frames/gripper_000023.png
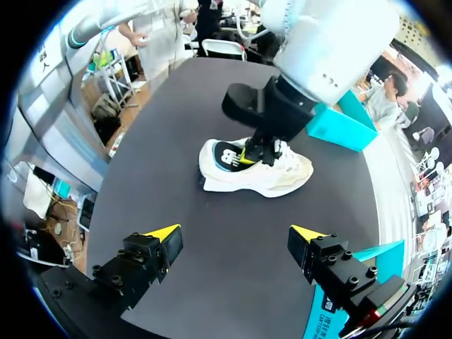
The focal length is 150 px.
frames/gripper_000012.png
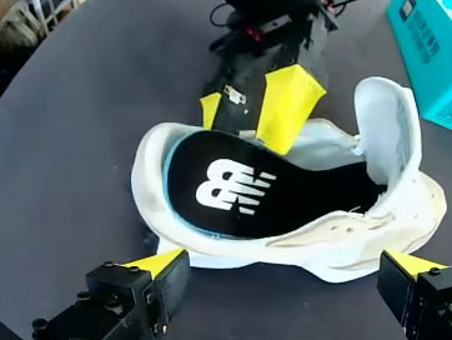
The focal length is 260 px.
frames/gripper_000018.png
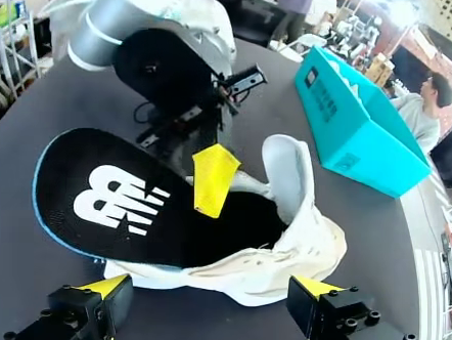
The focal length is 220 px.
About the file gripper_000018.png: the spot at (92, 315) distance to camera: 53 mm
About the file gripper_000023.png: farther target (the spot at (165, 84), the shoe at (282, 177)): the spot at (165, 84)
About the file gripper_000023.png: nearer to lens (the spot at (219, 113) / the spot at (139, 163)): the spot at (139, 163)
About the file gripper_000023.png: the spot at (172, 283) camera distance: 243 mm
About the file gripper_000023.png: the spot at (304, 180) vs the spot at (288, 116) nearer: the spot at (288, 116)
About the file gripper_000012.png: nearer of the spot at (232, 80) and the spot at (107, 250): the spot at (232, 80)
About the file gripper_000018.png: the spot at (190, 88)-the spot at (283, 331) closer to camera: the spot at (190, 88)
